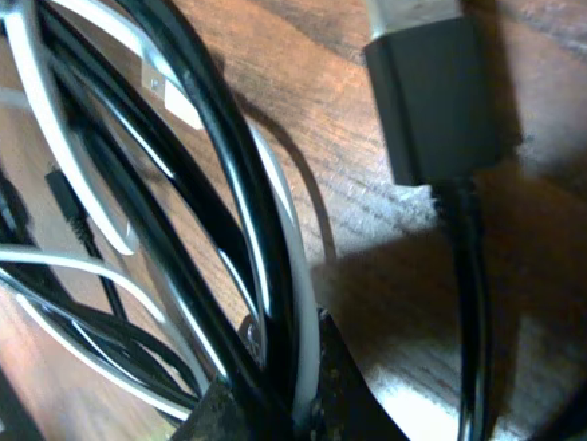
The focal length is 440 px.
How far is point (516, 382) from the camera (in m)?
0.071
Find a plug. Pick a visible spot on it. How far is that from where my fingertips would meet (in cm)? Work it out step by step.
Where the fingertips would meet: at (275, 357), depth ~ 9.5 cm
Plug: at (421, 52), depth ~ 6.2 cm
Forward = object depth - fingertip depth = 6.2 - 9.5 = -3.3 cm
Right of the fingertips ~ 2.1 cm
Down from the fingertips ~ -5.5 cm
Total distance = sqrt(forward**2 + right**2 + down**2) = sqrt((-3.3)**2 + 2.1**2 + (-5.5)**2) = 6.7 cm
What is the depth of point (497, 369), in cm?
7.2
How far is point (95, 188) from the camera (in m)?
0.085
